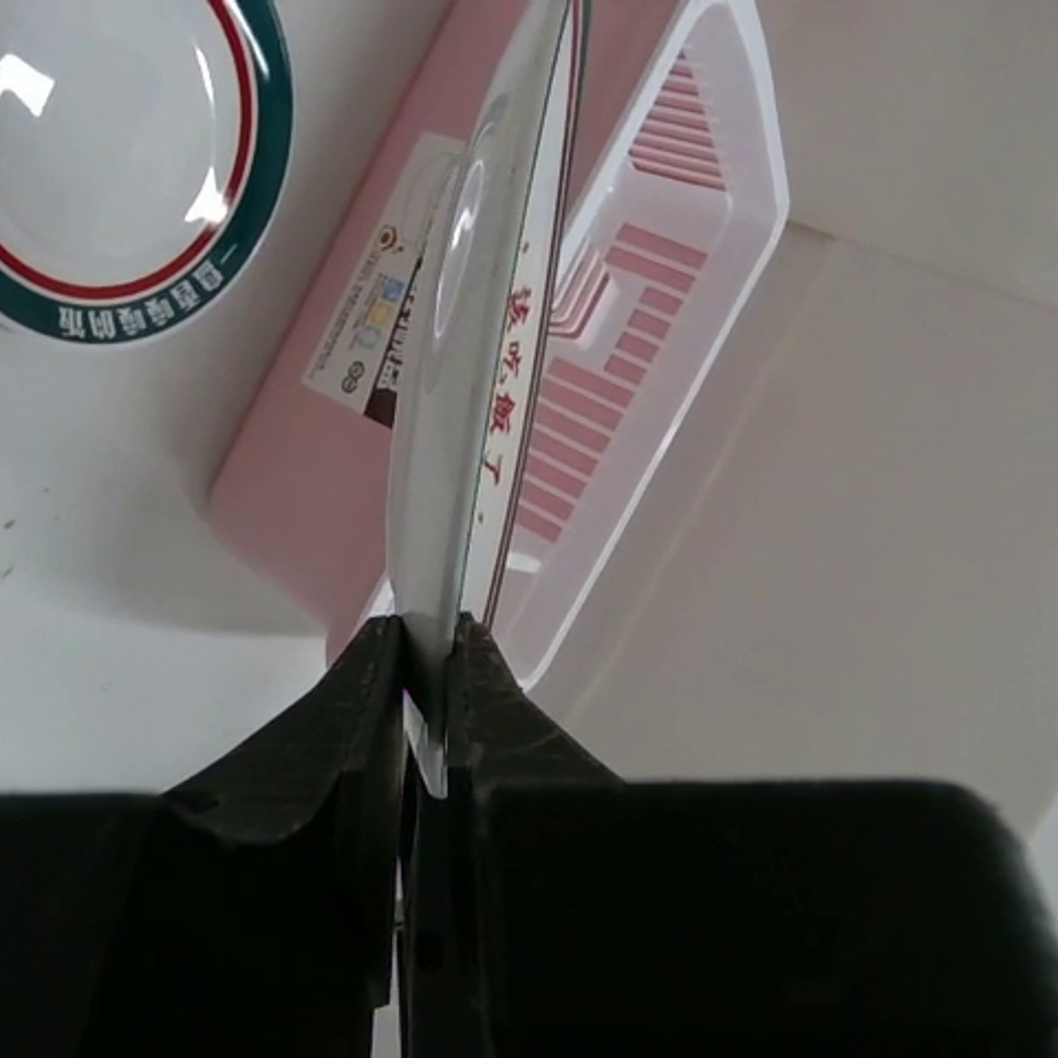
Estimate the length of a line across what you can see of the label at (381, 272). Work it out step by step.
Real span ~ 14.4 cm
Edge pixels: (347, 407), (414, 146)
Span in the image = sqrt((414 - 347)**2 + (407 - 146)**2) = 269 px
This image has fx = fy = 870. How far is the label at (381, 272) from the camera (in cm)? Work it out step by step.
Depth = focal length * real span / span in the image = 870 * 14.4 / 269 = 46.6 cm
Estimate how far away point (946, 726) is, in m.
0.81
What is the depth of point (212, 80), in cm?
36.9
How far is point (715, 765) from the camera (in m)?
0.88
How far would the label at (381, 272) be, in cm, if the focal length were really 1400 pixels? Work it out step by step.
Depth = focal length * real span / span in the image = 1400 * 14.4 / 269 = 74.9 cm
